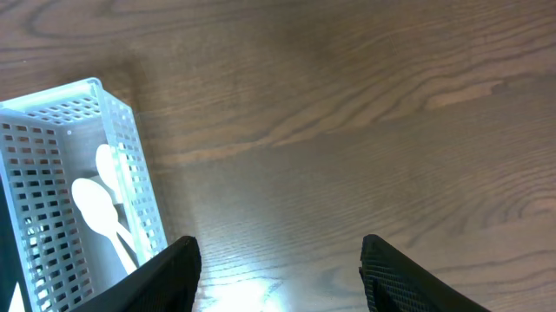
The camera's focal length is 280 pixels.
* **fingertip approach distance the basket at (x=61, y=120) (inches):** 11
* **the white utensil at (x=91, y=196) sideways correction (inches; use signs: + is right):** -9
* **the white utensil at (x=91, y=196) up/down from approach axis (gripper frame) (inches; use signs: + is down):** 5
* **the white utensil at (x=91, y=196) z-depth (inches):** 14
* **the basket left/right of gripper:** left
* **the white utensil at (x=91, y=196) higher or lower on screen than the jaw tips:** higher
